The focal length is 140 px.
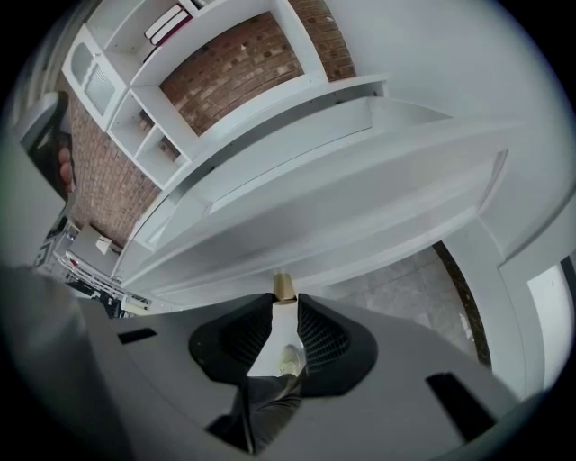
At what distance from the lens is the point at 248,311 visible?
7.2cm

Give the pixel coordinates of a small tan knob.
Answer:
(283, 286)

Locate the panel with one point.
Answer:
[342, 235]

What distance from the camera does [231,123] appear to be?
0.610 metres

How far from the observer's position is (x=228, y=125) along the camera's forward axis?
2.015 feet

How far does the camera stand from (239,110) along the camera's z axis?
56.5 cm

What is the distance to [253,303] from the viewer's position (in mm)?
82
